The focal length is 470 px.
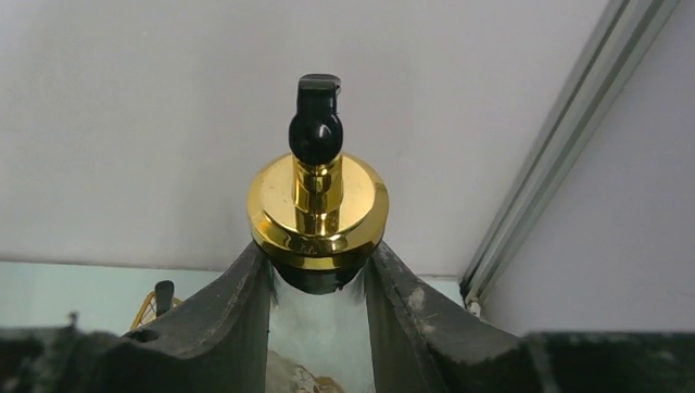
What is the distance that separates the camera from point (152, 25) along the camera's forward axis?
373 mm

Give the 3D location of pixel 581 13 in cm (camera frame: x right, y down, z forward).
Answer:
(19.1, -14.9, 38.9)

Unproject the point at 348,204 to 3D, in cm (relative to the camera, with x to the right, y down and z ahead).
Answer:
(0.0, 0.2, 11.2)

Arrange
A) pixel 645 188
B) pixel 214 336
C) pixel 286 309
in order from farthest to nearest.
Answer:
1. pixel 645 188
2. pixel 286 309
3. pixel 214 336

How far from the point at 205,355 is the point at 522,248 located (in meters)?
0.556

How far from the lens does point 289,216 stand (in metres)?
0.109

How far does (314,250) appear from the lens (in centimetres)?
10.9

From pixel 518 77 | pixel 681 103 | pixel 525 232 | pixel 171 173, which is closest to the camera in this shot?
pixel 681 103

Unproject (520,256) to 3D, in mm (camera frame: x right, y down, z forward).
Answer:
(207, 72, 571)

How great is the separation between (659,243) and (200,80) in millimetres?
397

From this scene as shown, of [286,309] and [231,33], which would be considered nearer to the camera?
[286,309]

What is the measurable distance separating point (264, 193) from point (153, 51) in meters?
0.336

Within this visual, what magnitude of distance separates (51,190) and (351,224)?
1.691 feet

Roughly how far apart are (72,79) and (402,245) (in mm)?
416

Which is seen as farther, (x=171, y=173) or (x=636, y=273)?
(x=171, y=173)

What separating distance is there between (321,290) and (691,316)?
327 millimetres

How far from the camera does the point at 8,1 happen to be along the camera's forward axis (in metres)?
0.350

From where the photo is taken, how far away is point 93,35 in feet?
1.232

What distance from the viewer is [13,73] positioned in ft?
1.295

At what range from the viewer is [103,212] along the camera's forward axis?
0.534m

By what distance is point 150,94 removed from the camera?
0.422m

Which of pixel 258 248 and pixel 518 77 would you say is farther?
pixel 518 77

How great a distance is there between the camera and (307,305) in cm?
13.1
